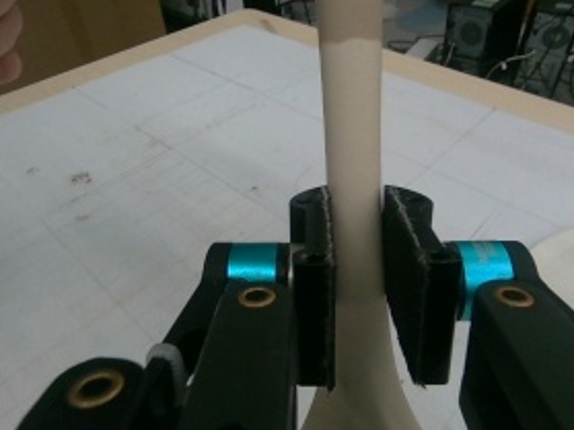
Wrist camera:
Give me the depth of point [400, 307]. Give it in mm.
87

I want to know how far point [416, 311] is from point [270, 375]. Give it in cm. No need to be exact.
3

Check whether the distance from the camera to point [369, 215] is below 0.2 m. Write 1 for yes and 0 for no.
1

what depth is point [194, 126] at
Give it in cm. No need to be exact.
45

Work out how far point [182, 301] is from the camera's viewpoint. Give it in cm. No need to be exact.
29

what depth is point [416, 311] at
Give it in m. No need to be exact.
0.08

